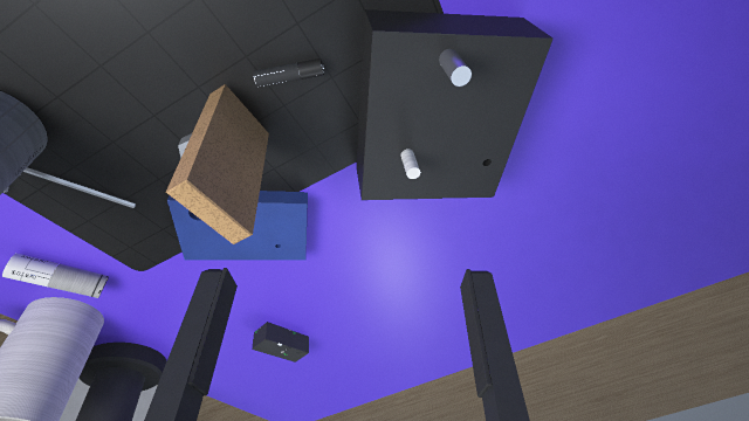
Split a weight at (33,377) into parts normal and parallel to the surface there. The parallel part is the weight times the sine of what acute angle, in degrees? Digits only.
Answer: 90
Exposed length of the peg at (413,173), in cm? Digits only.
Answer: 2.1
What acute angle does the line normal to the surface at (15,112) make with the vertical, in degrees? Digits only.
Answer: 90
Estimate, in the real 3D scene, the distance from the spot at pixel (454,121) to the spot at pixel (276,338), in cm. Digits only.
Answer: 32.6
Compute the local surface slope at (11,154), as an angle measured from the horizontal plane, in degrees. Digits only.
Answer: 90
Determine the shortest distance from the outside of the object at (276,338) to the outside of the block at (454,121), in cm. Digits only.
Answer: 23.8
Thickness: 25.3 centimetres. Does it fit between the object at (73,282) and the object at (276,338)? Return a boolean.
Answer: false
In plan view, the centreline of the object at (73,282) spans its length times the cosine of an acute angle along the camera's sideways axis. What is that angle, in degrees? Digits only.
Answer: 36
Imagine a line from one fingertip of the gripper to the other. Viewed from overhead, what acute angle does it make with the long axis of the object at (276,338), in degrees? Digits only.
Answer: 45
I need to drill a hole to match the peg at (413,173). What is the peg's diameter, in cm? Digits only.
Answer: 0.9
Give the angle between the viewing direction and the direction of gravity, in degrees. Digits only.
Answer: 43
